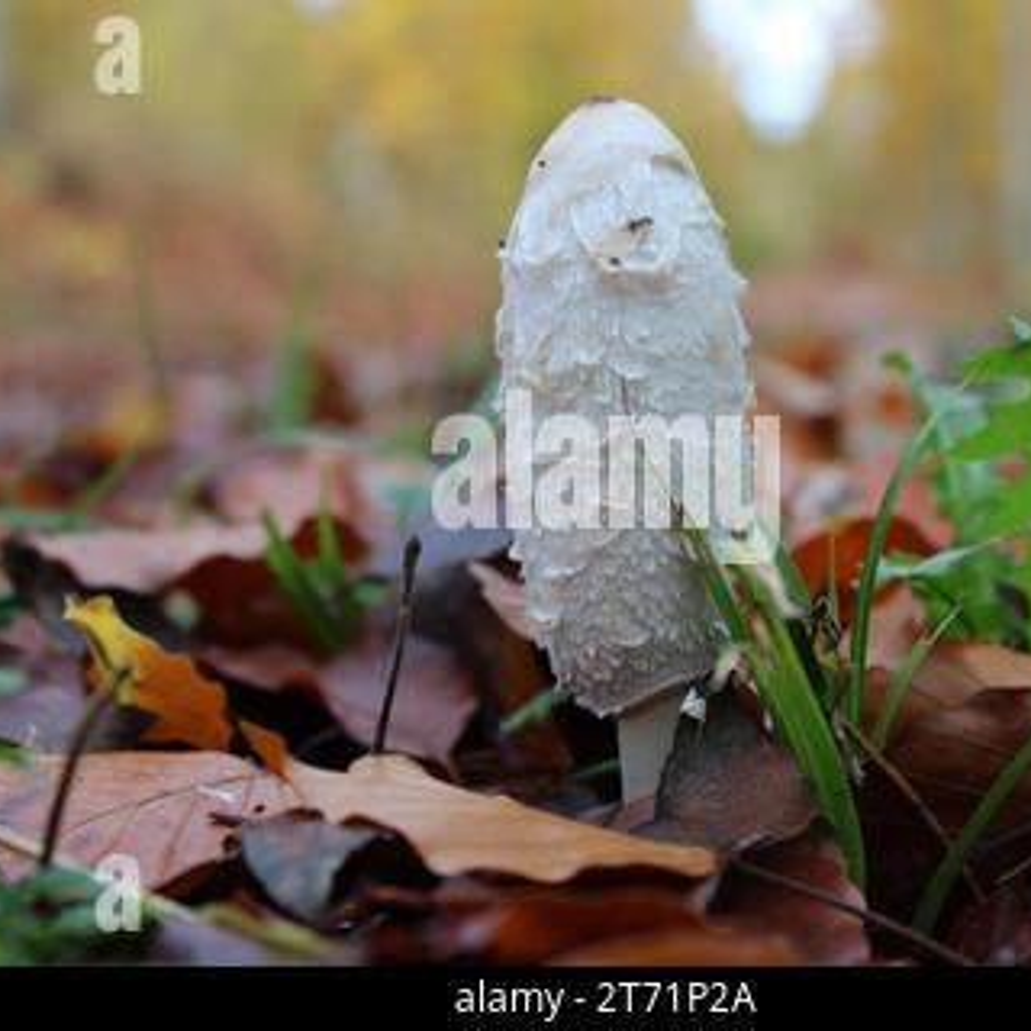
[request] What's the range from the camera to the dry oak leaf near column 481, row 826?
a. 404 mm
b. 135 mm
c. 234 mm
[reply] a. 404 mm
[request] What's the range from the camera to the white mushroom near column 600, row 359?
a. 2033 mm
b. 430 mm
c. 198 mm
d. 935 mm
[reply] b. 430 mm
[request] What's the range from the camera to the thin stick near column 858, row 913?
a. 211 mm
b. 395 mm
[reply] b. 395 mm
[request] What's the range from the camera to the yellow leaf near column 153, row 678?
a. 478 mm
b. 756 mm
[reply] a. 478 mm
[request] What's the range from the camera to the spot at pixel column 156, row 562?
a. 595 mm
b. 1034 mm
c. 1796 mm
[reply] a. 595 mm
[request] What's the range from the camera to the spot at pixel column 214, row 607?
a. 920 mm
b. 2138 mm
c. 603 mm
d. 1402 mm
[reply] c. 603 mm
